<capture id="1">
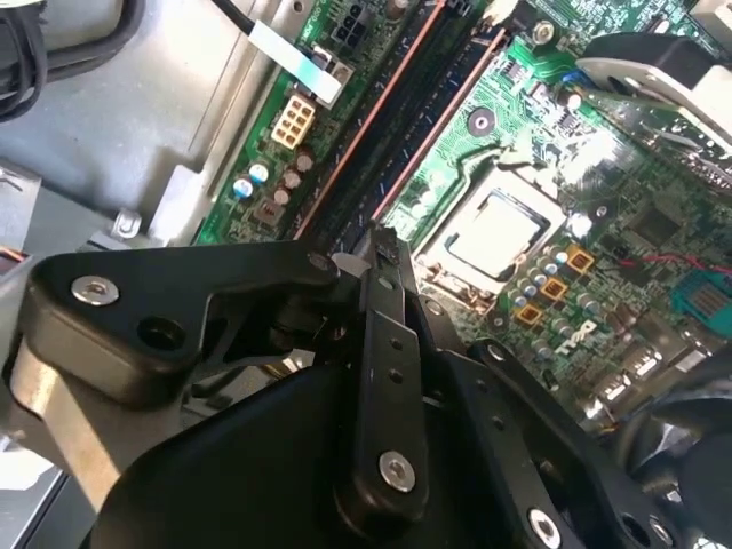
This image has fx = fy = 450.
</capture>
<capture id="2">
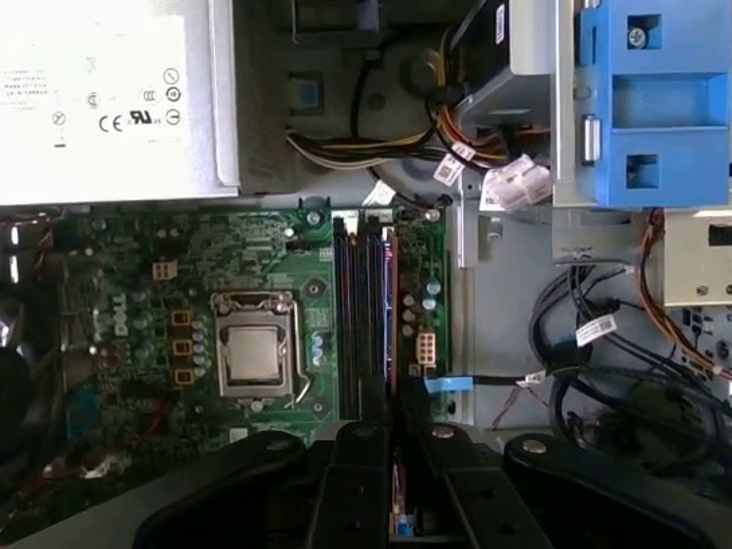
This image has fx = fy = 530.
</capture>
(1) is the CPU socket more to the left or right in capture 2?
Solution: left
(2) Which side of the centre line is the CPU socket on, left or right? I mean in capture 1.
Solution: right
